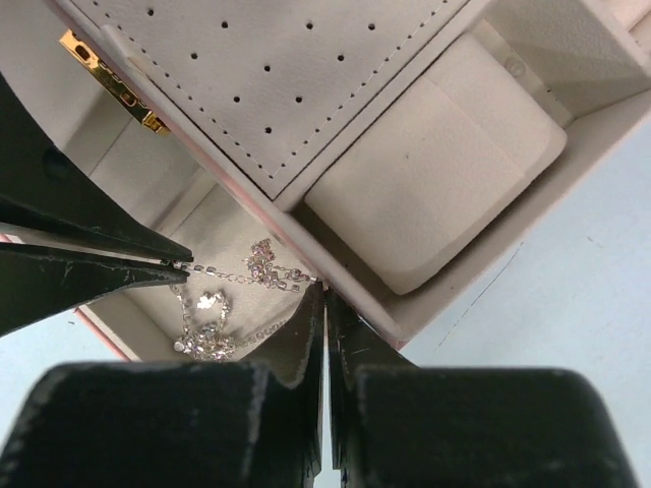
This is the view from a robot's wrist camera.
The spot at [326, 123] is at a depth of 11.0 cm.
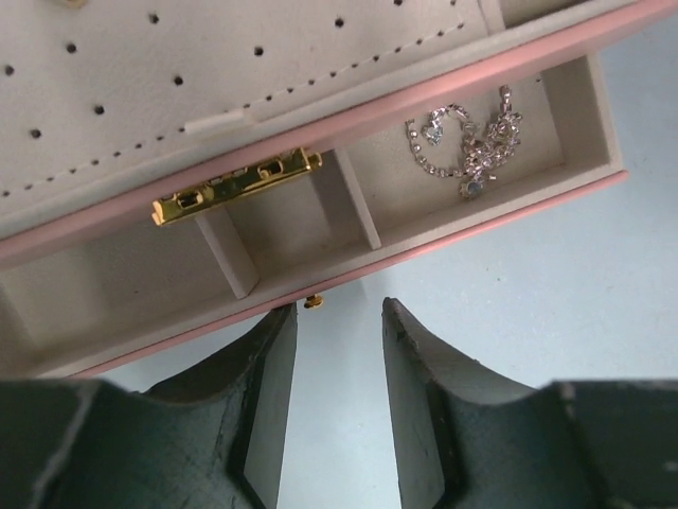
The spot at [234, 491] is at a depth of 7.2 cm.
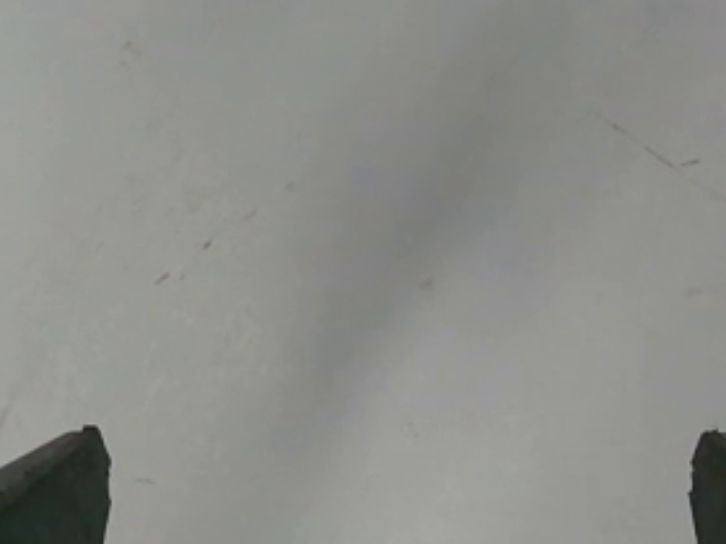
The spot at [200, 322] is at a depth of 30.0 cm.
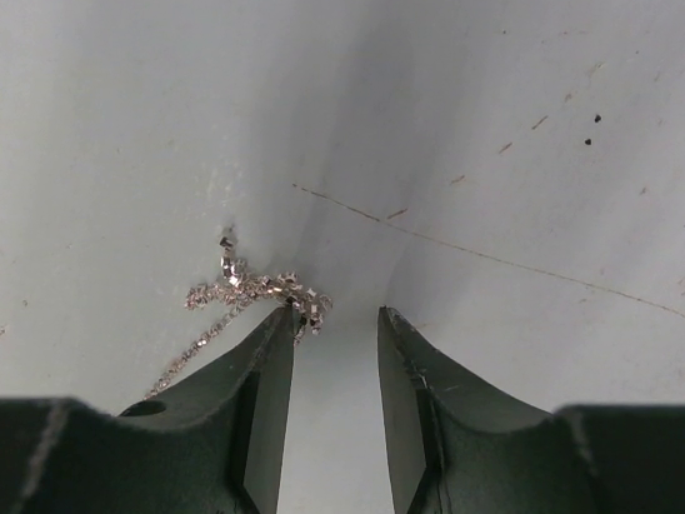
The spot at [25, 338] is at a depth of 14.9 cm.
